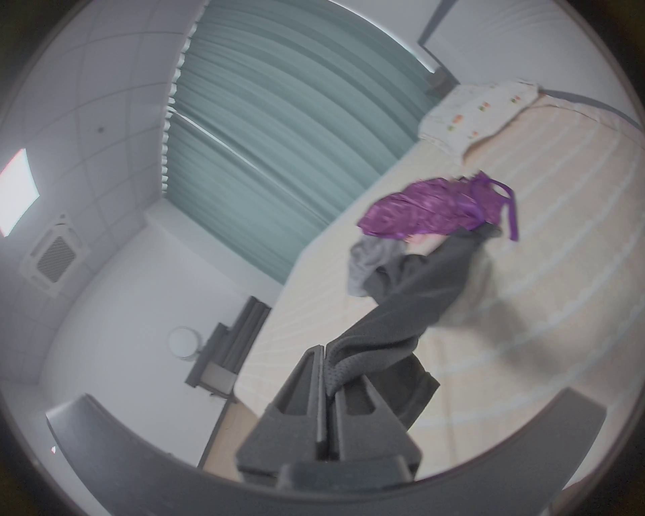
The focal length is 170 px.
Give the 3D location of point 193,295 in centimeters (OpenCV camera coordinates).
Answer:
(-208.3, 60.1, 239.1)

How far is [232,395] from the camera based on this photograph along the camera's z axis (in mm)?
1943

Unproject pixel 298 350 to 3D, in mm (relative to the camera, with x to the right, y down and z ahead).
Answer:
(-92, 359, 625)

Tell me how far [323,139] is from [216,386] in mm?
3334

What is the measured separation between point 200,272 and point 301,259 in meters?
2.120

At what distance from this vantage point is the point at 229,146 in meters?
1.543

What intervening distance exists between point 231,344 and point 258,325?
49.7cm

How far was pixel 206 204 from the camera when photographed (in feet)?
7.288

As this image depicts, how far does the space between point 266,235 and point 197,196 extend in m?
1.250

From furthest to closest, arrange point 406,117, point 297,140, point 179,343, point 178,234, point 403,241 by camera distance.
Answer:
1. point 178,234
2. point 179,343
3. point 297,140
4. point 406,117
5. point 403,241

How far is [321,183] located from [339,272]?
1.182 m

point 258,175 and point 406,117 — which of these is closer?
point 406,117

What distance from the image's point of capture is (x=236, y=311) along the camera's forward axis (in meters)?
2.701

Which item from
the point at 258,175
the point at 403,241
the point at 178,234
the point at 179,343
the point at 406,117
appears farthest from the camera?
the point at 178,234

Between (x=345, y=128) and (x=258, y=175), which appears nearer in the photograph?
(x=345, y=128)

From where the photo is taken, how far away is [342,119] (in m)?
1.184

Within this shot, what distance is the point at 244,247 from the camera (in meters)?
2.667

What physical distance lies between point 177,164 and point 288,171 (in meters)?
1.794

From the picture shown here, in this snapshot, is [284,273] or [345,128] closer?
[345,128]

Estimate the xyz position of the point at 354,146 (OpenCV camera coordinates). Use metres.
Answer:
(0.276, -0.951, 1.318)

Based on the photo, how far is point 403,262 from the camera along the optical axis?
0.351 meters

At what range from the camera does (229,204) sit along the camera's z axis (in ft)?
6.939

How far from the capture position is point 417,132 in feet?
3.599
